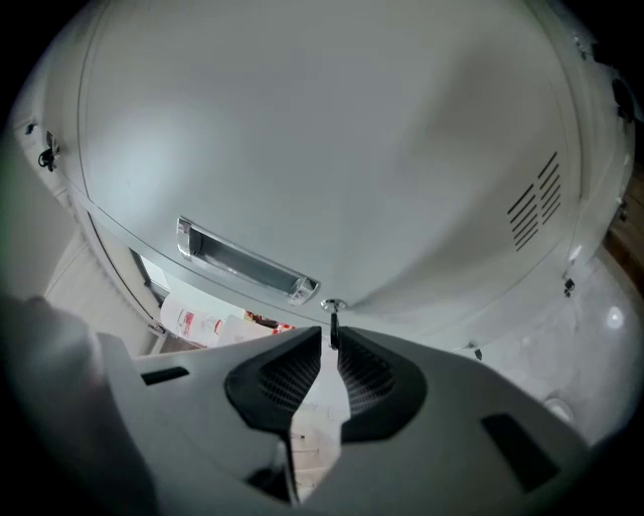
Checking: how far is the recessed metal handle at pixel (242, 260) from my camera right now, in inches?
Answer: 4.3 in
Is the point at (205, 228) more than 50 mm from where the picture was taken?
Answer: yep
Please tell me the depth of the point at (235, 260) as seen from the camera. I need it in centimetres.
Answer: 10.9 cm
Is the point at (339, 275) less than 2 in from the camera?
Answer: nope
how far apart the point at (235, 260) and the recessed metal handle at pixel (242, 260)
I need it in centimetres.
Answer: 0.5 cm
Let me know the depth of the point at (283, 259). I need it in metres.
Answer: 0.106 m
